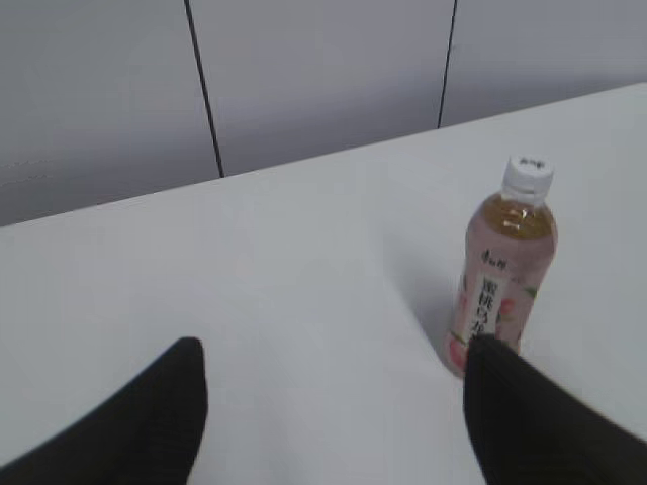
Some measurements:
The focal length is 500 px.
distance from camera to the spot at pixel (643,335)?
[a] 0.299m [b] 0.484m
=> b
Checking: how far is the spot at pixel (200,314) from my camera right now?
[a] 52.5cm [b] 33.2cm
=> a
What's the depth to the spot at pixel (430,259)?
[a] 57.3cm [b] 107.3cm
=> a
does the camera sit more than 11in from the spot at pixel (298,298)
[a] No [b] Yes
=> b
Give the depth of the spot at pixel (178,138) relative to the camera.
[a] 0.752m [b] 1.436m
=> a
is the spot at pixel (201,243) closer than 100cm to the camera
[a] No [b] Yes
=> b
